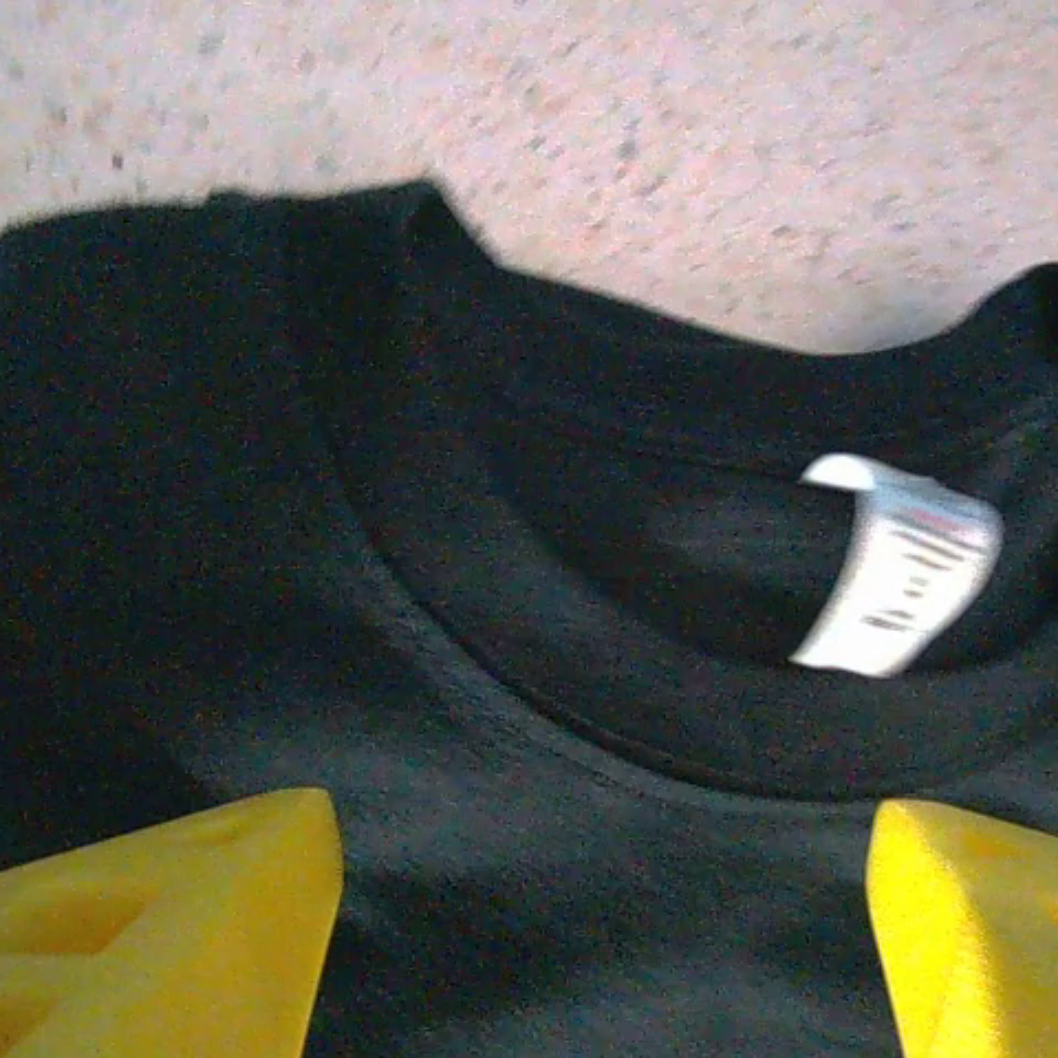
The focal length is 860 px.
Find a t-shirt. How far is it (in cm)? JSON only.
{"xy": [366, 512], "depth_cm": 11.9}
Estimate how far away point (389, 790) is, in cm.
11.9
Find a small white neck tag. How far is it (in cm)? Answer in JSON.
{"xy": [926, 545], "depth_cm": 13.4}
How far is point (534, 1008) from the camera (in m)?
0.124
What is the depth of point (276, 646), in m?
0.116
